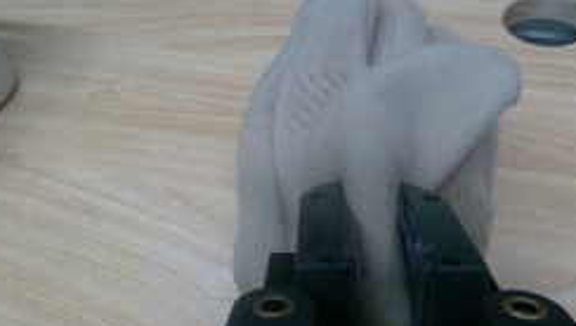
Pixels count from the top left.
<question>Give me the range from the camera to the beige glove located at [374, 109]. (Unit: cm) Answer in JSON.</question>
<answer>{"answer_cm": 11.7}</answer>
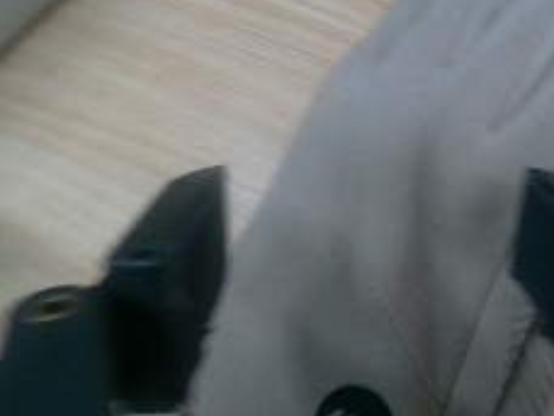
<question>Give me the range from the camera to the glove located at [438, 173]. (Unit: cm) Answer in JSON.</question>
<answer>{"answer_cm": 13.7}</answer>
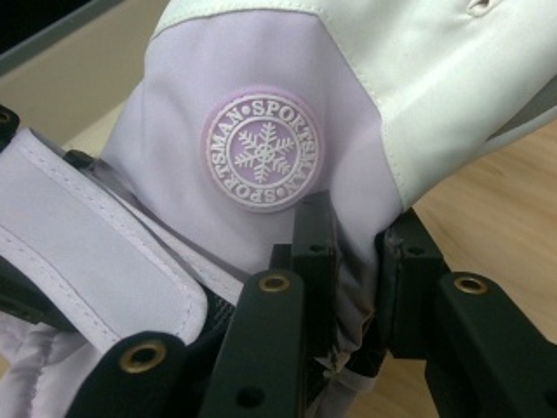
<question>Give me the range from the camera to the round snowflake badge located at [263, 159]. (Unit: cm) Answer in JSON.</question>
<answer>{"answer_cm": 8.8}</answer>
